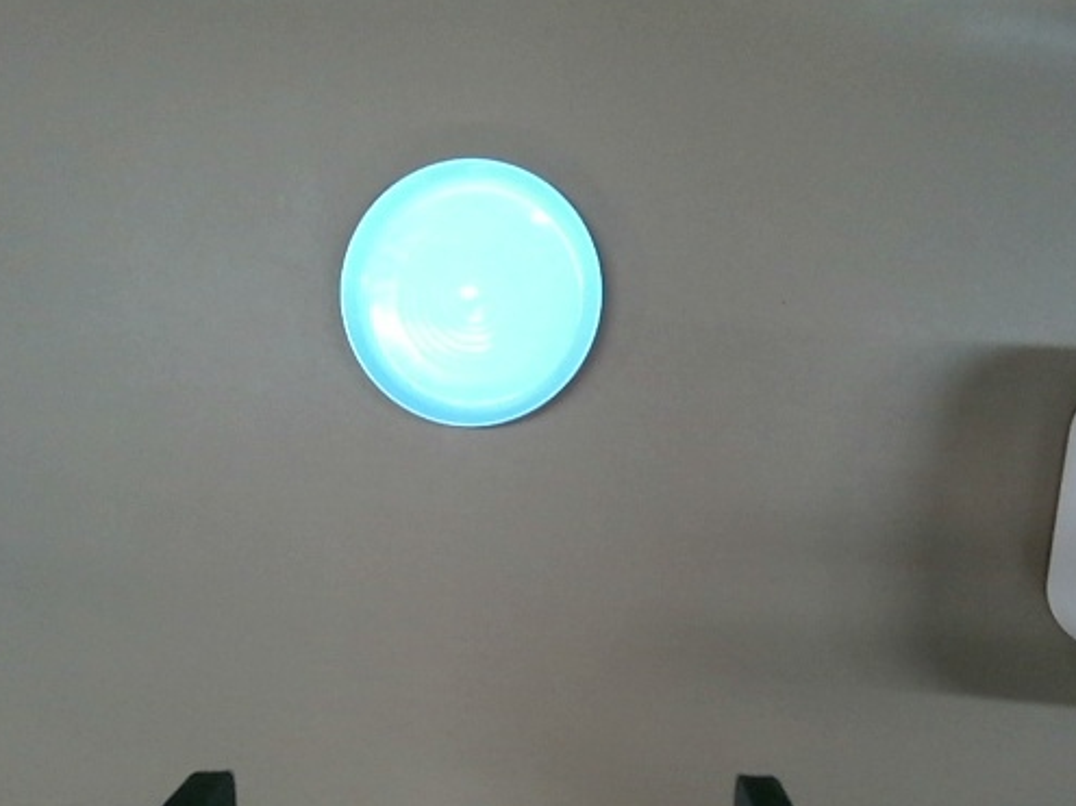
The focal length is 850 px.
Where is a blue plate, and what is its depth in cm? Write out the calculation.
Location: (470, 268)
Endpoints: (471, 159), (471, 424)
Span in pixels = 424 - 159 = 265 px
Physical span ≈ 18.5 cm
Depth = focal length · physical span / span in pixels = 850 · 18.5 / 265 = 59.3 cm
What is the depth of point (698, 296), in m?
0.601
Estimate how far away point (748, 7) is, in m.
0.577
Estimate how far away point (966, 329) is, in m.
0.593
